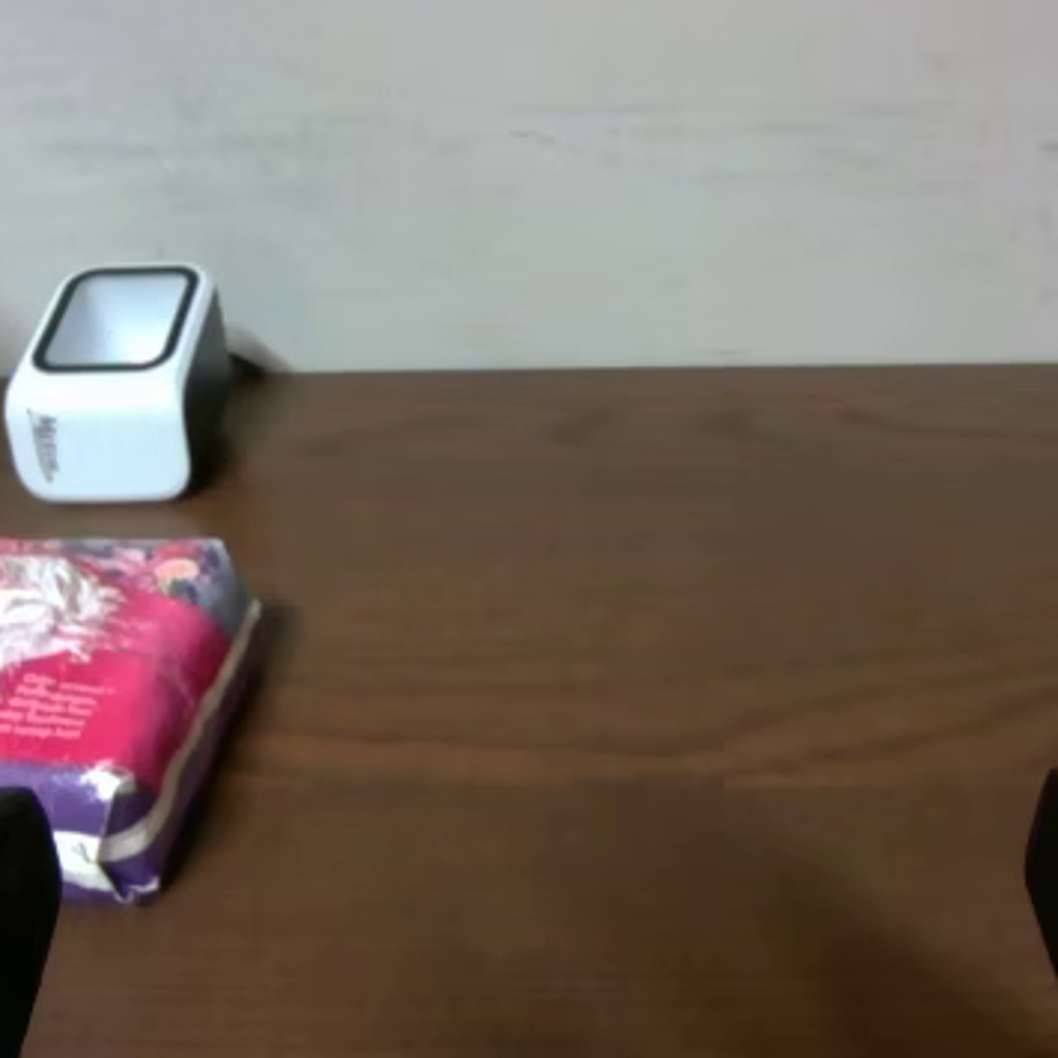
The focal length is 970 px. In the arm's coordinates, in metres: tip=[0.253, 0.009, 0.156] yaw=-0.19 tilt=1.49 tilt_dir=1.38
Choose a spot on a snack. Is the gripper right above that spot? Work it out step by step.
Snack: pixel (28, 666)
Going straight down, the gripper lands: below the image
Gap right in the image ~ -0.148 m
Gap up in the image ~ 0.156 m
Image right, in the arm's axes = (cos(yaw), sin(yaw)) = (cos(-0.19), sin(-0.19)) = (0.982, -0.189)
Image up, in the arm's axes = (-sin(yaw), cos(yaw)) = (0.189, 0.982)
Move = gap right * image right + gap up * image up = -0.148 * (0.982, -0.189) + 0.156 * (0.189, 0.982) = (-0.116, 0.181) m
New position = tip + move = (0.253, 0.009) + (-0.116, 0.181) = (0.137, 0.190) m
Length of the move = sqrt((-0.116)**2 + 0.181**2) = 0.215 m
Lined up (within 0.02 m)? 0.215 >= 0.02, so no
